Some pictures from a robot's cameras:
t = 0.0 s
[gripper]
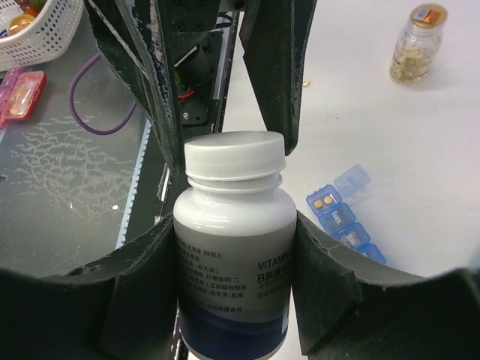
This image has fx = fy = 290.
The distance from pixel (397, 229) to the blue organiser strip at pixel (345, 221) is 6.3cm.
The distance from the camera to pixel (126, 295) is 6.9cm.
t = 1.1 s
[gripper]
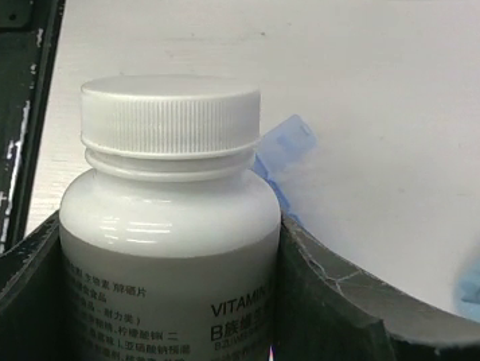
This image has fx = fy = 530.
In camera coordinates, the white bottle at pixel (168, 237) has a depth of 9.6cm.
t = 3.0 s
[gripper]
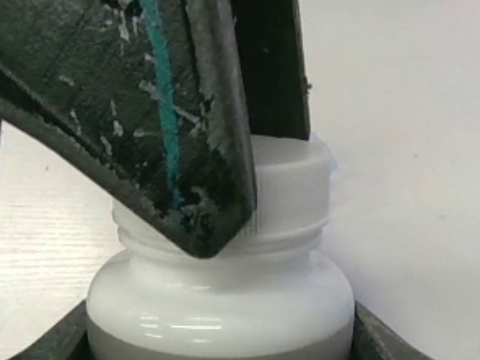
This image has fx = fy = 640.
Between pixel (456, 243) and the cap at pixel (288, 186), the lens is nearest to the cap at pixel (288, 186).
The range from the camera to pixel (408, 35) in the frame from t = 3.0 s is 43.5cm.
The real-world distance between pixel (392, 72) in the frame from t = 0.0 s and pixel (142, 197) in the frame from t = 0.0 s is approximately 41.2cm.
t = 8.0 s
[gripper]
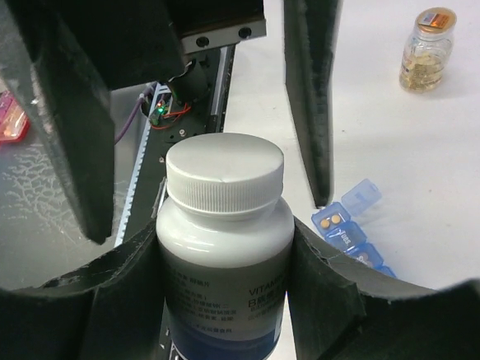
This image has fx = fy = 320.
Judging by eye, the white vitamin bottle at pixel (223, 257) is 9.4cm from the camera.
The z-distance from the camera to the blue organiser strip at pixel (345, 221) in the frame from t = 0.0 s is 34.9cm.
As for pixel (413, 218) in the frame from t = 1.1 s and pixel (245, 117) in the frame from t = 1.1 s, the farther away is pixel (413, 218) in the frame from t = 1.1 s.
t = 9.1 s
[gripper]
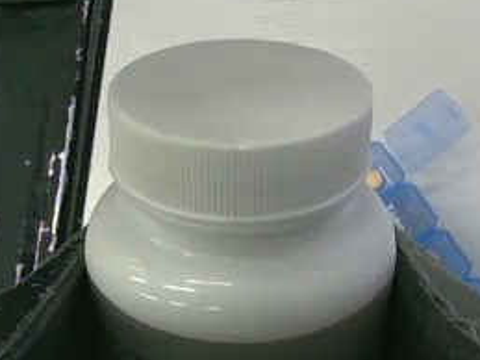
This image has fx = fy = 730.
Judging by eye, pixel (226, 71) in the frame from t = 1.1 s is 42.9cm from the camera.
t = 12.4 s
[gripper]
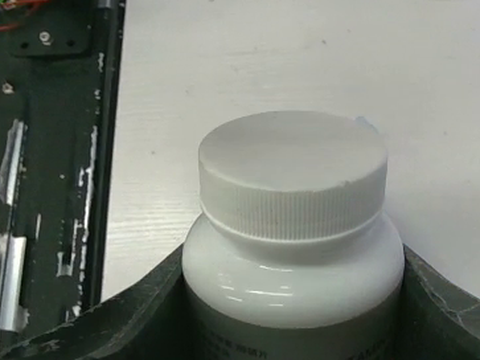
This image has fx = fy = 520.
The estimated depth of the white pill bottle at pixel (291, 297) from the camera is 9.3cm.
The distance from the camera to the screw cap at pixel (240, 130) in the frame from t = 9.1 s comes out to 9.1cm.
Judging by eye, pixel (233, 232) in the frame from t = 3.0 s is 9.2cm from the camera.
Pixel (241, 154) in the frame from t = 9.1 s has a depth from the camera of 8.8cm.
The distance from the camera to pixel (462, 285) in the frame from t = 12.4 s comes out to 35.6cm.
